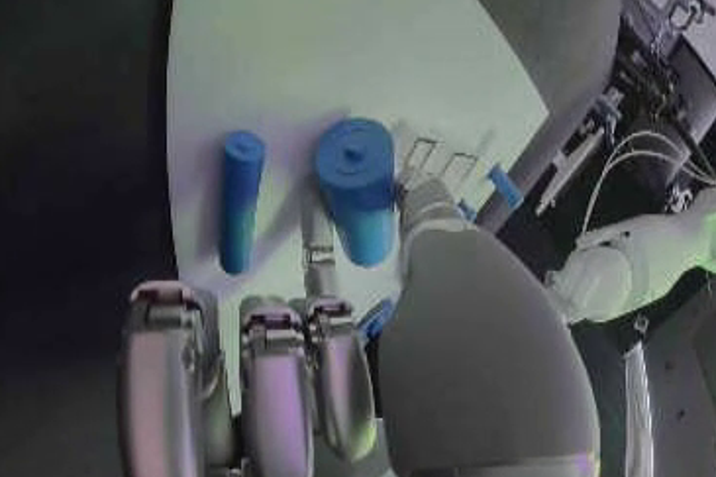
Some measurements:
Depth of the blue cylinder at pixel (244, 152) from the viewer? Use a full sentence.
The photo places the blue cylinder at pixel (244, 152) at a depth of 76 mm.
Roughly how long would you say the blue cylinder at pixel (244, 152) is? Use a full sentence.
The longest visible dimension of the blue cylinder at pixel (244, 152) is 48 mm.
